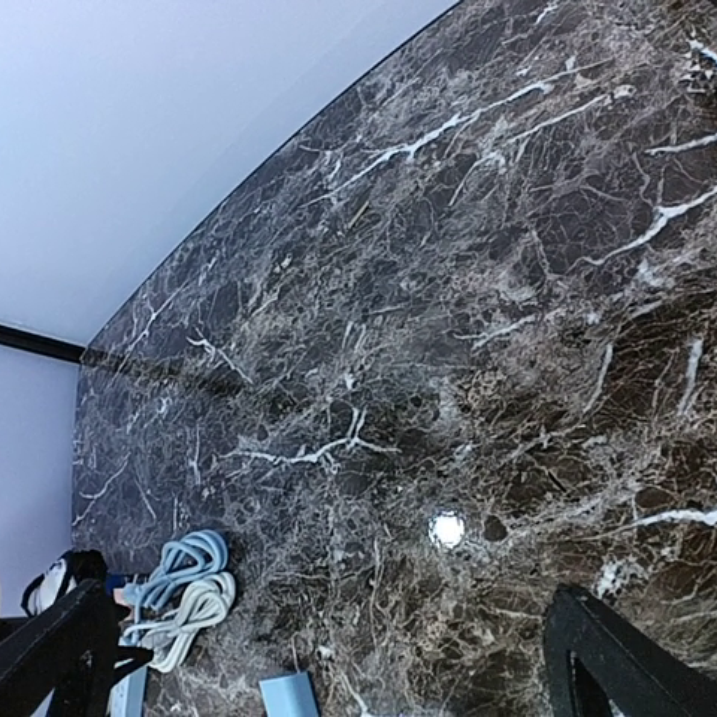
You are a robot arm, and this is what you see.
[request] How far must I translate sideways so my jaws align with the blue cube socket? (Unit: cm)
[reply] Around 3.5 cm to the left.
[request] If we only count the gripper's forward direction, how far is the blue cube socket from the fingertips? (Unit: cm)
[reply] Around 13.2 cm to go.
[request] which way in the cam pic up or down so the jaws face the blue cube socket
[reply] Go down to aim at the blue cube socket.
